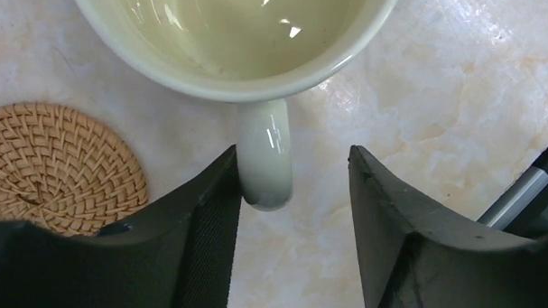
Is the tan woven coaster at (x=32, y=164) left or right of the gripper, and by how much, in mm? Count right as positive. -128
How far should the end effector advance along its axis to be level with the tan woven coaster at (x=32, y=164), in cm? 1.7
